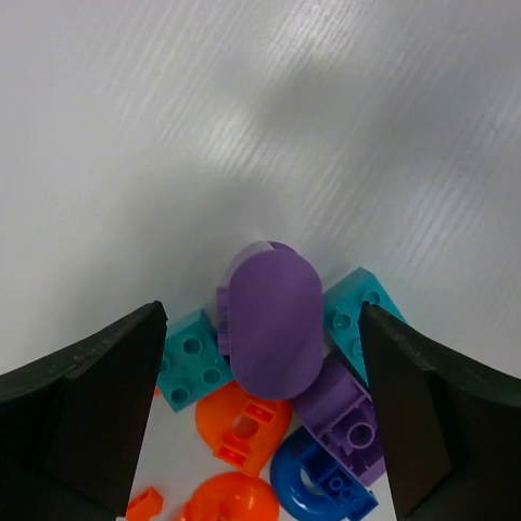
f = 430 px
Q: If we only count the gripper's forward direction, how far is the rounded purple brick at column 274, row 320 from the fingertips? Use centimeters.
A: Roughly 1.0 cm.
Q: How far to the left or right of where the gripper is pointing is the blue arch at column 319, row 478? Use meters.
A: 0.025 m to the right.
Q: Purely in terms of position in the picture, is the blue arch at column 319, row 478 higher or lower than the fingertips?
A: Lower.
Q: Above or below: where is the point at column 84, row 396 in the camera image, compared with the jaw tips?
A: Below.
